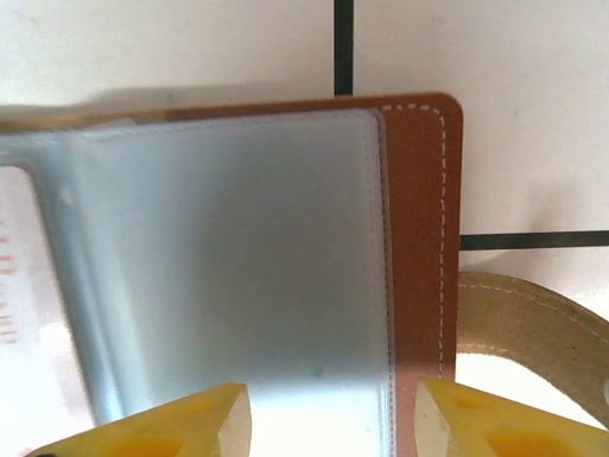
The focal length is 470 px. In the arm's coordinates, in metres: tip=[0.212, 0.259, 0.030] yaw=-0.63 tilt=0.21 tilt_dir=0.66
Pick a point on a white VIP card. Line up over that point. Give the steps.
White VIP card: at (16, 397)
Where the gripper would land: (329, 375)
Offset right in the picture ≈ -0.068 m
Offset up in the picture ≈ -0.001 m
Picture right, in the arm's axes = (cos(yaw), sin(yaw)) = (cos(-0.63), sin(-0.63)) = (0.808, -0.589)
Picture up, in the arm's axes = (-sin(yaw), cos(yaw)) = (0.589, 0.808)
Move = offset right × picture right + offset up × picture up = -0.068 × (0.808, -0.589) + (-0.001) × (0.589, 0.808) = (-0.056, 0.039) m
New position = tip + move = (0.212, 0.259) + (-0.056, 0.039) = (0.156, 0.298) m
Distance to move = √((-0.056)² + 0.039²) = 0.068 m
Lined up before the move (within 0.02 m)? 0.068 ≥ 0.02, so no
